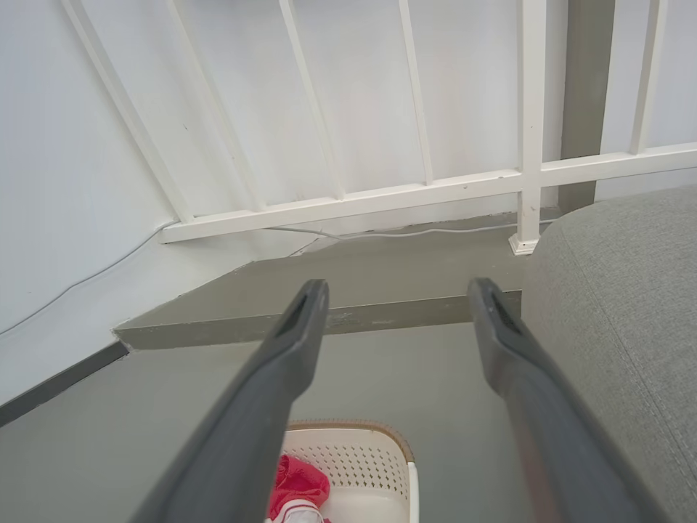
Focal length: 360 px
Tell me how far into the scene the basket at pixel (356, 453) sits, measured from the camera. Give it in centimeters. 46.7 cm
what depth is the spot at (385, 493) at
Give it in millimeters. 478 mm
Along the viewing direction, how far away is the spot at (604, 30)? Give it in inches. 26.1 in
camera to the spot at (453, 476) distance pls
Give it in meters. 0.485 m
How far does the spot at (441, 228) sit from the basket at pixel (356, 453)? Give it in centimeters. 63.1 cm
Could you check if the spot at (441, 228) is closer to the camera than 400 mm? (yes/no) No
